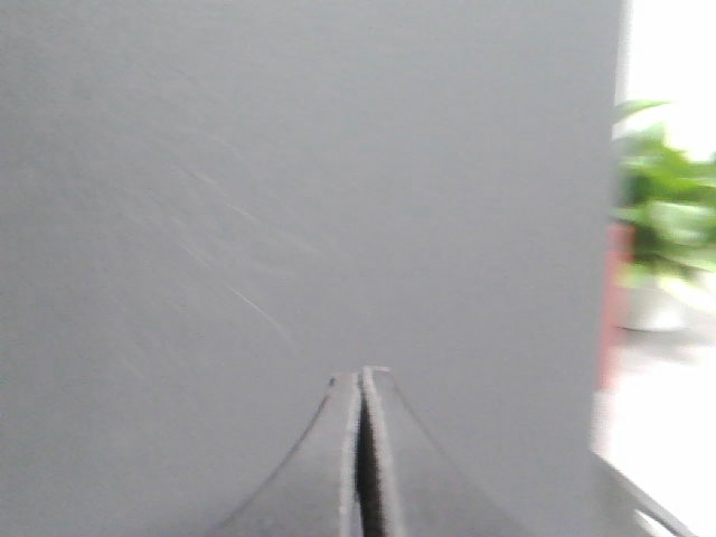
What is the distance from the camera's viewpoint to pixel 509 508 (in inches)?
13.04

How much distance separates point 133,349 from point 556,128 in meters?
0.24

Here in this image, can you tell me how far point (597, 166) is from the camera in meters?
0.31

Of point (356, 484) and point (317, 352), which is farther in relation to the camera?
point (317, 352)

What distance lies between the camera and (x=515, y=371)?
0.32 m

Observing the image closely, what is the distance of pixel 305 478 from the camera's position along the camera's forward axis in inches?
2.88

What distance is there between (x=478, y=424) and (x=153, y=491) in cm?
17.6

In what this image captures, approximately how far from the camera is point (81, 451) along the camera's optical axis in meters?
0.26

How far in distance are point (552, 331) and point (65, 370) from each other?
255 millimetres

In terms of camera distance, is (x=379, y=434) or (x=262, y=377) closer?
(x=379, y=434)

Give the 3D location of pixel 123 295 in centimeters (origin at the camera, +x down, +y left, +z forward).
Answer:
(1.9, 10.7, 25.8)

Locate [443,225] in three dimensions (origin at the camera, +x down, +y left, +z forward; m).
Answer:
(-0.016, -0.047, 0.288)

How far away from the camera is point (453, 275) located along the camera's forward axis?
0.968 feet

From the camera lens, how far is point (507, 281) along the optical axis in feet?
1.00

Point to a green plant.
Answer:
(666, 214)

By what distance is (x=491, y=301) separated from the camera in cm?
30.4

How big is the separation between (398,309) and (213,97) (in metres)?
0.14
